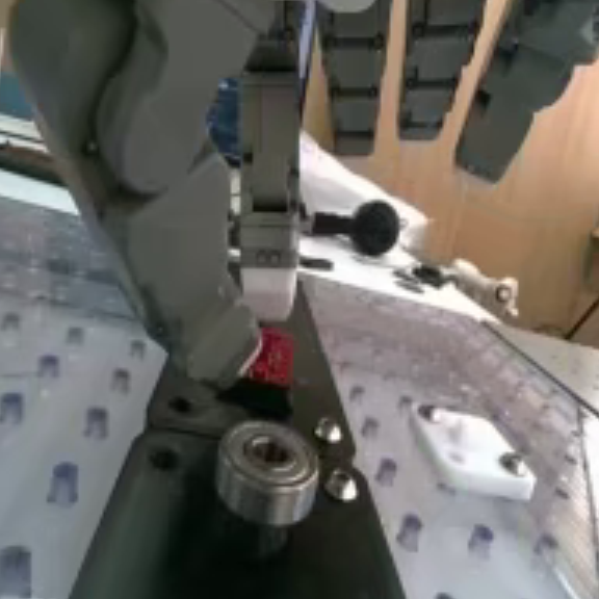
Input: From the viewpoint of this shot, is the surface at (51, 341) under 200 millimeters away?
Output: yes
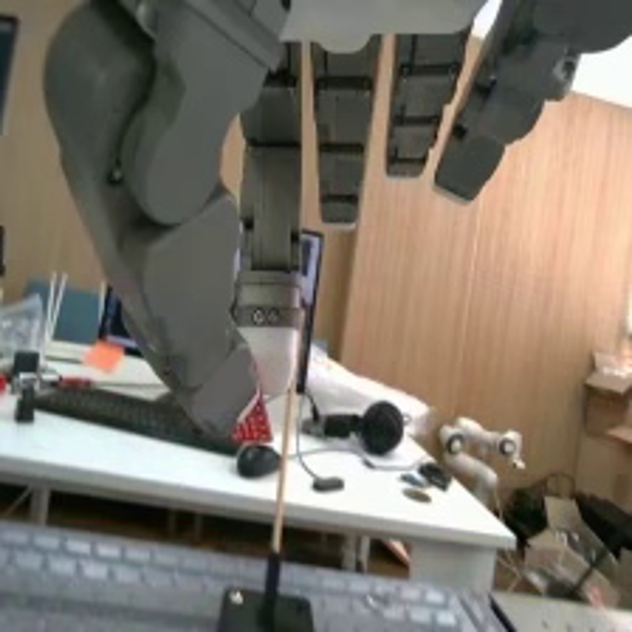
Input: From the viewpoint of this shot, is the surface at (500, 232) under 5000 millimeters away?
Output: yes
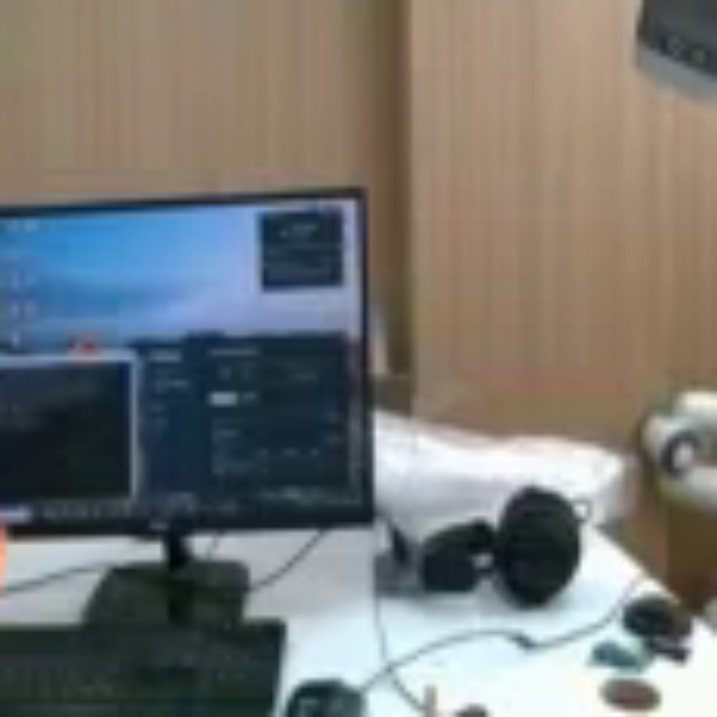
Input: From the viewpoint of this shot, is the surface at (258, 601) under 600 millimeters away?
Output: no
